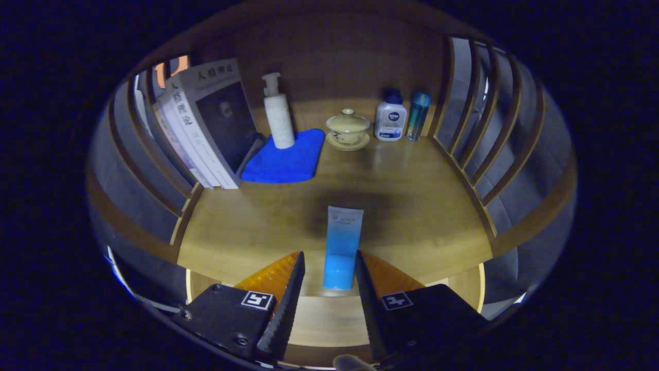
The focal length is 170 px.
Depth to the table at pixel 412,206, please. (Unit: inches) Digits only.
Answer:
8.8
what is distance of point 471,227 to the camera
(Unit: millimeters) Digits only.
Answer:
181
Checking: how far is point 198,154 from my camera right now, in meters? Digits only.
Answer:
0.192
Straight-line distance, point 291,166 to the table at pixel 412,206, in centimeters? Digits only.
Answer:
20.4
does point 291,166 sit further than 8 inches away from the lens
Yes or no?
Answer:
Yes
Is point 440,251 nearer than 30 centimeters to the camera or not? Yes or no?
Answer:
Yes
